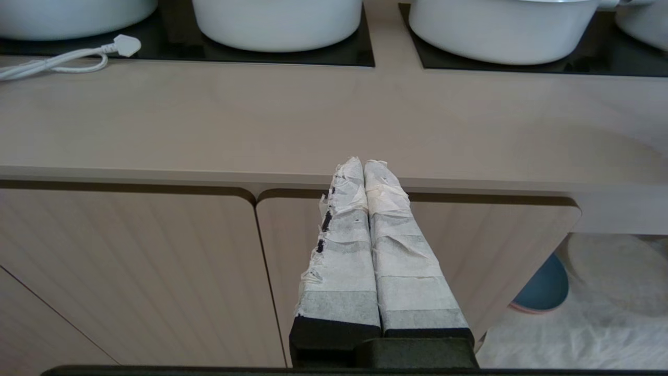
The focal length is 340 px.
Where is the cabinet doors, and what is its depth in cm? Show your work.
Position in the image: (131, 272)
Edge pixels: (11, 273), (266, 278)
Apparent size = √((266 − 11)² + (278 − 273)²) = 255 px
Physical size ≈ 42.4 cm
Distance from the camera = focal length × physical size / apparent size = 340 × 42.4 / 255 = 56.5 cm
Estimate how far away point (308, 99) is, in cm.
49.9
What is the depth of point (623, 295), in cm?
77.4
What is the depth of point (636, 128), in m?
0.473
